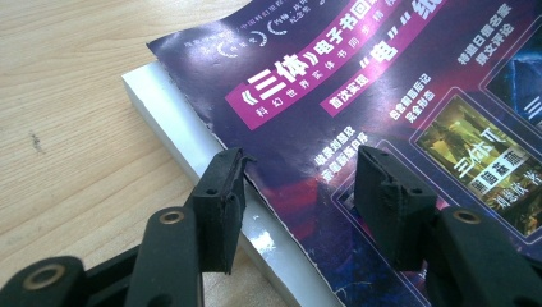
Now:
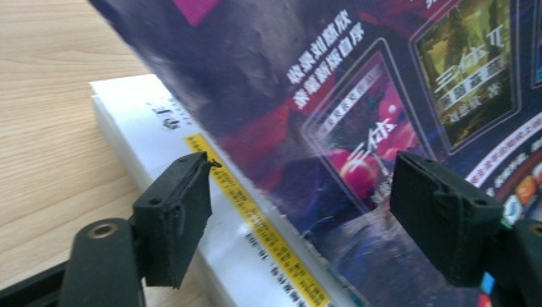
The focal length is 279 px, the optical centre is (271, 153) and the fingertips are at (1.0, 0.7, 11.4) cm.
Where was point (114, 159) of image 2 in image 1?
[149, 133]
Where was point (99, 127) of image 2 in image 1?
[133, 106]
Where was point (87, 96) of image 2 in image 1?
[120, 80]
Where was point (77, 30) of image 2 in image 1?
[106, 20]
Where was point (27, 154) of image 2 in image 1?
[78, 137]
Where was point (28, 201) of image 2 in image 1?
[84, 176]
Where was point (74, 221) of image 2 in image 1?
[122, 191]
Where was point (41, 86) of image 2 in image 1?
[82, 76]
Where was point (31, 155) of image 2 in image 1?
[81, 137]
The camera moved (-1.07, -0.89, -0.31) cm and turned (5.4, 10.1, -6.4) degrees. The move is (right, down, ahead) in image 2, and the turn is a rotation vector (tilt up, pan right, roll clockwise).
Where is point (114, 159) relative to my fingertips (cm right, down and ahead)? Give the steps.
In image 1: (149, 133)
Lens distortion: small
Corrected for the turn = (149, 133) rotated by (-5.4, -10.1, 6.4) degrees = (88, 141)
Disparity in x = 88 - 114 = -26 px
Pixels from centre = 88 - 271 = -183 px
Depth = (focal length * move right - pixels from centre * move ahead) / disparity = (279 * (-1.07) - (-183) * (-0.31)) / (-26) = (-298.53 - 56.73) / (-26) = -355.26 / (-26) = 13.7 cm
Right of the camera = (x - centre x) * depth / focal length = (114 - 271) * 13.7 / 279 = -7.7 cm
Down from the camera = (y - centre y) * depth / focal length = (159 - 153) * 13.7 / 279 = 0.3 cm
Offset = (right, down, depth) - fingertips = (-7.7, 0.3, 13.7) - (1.0, 0.7, 11.4) = (-8.7, -0.4, 2.3) cm
Is that point where the fingertips would close? no
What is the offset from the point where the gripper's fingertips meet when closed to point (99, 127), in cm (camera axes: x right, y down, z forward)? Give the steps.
In image 1: (133, 106)
Lens distortion: small
Corrected for the turn = (133, 106) rotated by (-5.4, -10.1, 6.4) degrees = (74, 110)
Disparity in x = 74 - 99 = -25 px
Pixels from centre = 74 - 271 = -197 px
Depth = (focal length * move right - pixels from centre * move ahead) / disparity = (279 * (-1.07) - (-197) * (-0.31)) / (-25) = (-298.53 - 61.07) / (-25) = -359.6 / (-25) = 14.4 cm
Right of the camera = (x - centre x) * depth / focal length = (99 - 271) * 14.4 / 279 = -8.9 cm
Down from the camera = (y - centre y) * depth / focal length = (127 - 153) * 14.4 / 279 = -1.3 cm
Offset = (right, down, depth) - fingertips = (-8.9, -1.3, 14.4) - (1.0, 0.7, 11.4) = (-9.9, -2.0, 3.0) cm
Is that point where the fingertips would close? no
